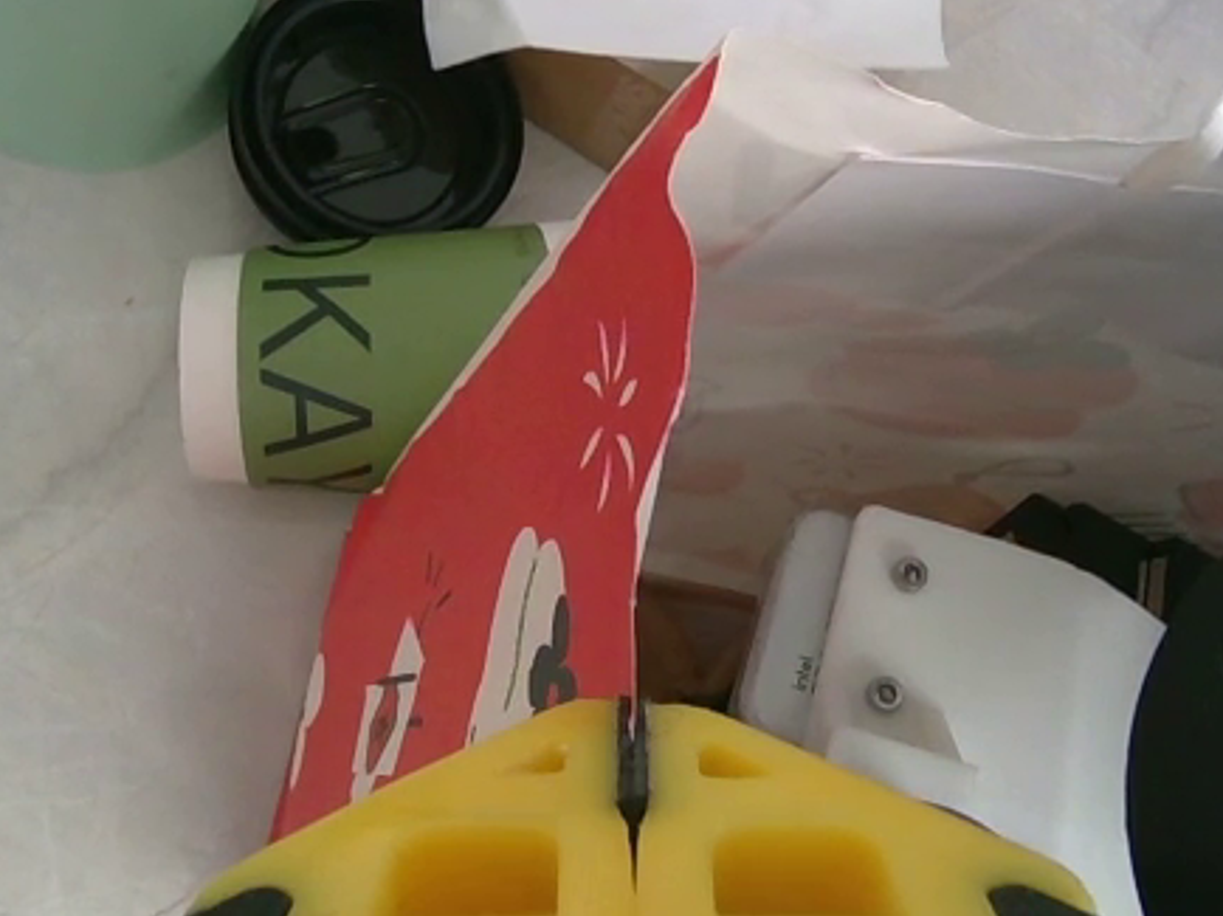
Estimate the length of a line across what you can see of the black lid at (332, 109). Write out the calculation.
True span ≈ 8.7 cm
Edge pixels: (232, 118), (513, 93)
Span in pixels = √((513 - 232)² + (118 - 93)²) = 282 px
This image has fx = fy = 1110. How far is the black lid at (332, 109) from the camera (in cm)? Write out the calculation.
Depth = focal length · true span / span in pixels = 1110 · 8.7 / 282 = 34.2 cm
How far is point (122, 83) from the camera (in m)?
0.302
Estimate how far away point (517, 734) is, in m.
0.083
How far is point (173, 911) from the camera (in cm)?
29.0
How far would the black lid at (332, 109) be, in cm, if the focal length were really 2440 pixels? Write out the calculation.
Depth = focal length · true span / span in pixels = 2440 · 8.7 / 282 = 75.3 cm
